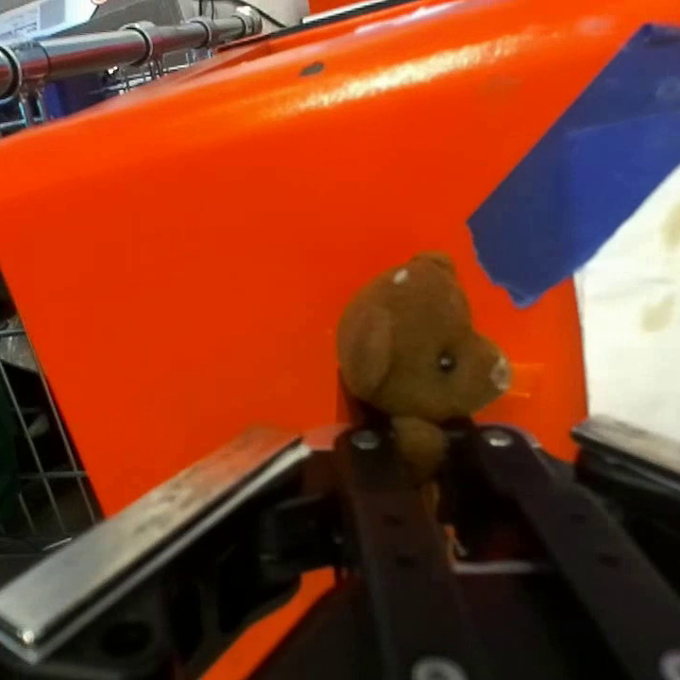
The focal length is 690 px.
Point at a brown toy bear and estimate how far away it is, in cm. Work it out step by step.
Pixel: (424, 369)
Opposite edges: (368, 285), (468, 416)
Size in pixels = sqrt((468 - 368)**2 + (416 - 285)**2) = 165 px
Real size ~ 3.3 cm
Distance = focal length * real size / size in pixels = 690 * 3.3 / 165 = 13.8 cm
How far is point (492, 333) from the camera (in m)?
0.174
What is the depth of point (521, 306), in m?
0.170
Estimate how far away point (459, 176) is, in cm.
16.1
